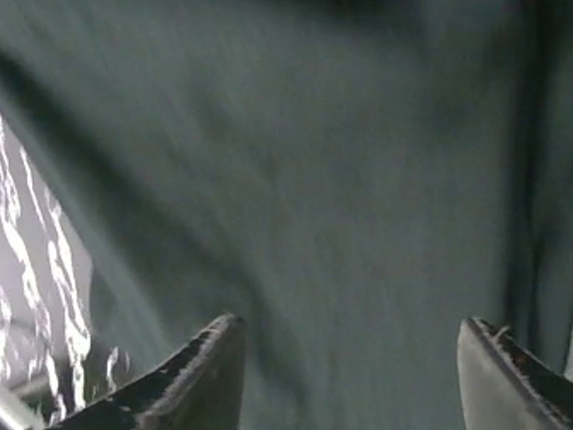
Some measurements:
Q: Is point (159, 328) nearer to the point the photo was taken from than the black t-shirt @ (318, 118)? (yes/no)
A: no
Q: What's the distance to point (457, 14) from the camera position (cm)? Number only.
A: 17.3
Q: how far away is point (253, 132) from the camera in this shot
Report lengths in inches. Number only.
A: 9.4
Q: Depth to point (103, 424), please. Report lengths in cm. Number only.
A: 8.9
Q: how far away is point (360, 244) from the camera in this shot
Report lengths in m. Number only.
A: 0.218
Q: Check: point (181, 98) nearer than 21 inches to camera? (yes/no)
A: yes
